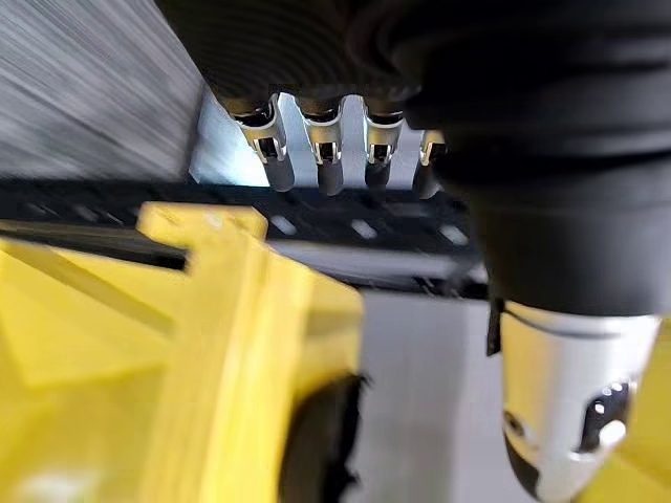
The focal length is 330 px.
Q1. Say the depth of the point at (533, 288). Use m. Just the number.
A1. 0.068

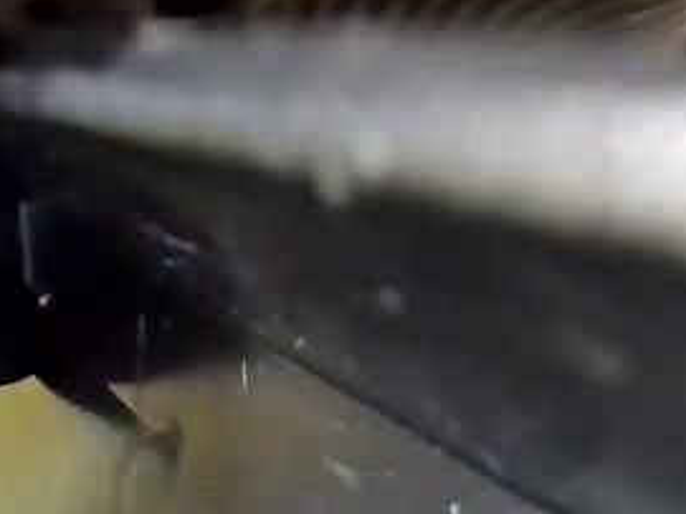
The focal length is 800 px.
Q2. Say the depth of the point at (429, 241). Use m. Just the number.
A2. 0.034

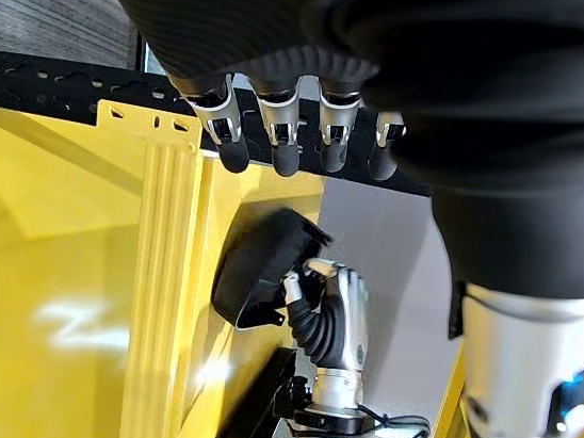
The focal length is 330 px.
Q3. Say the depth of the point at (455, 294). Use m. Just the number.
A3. 0.072

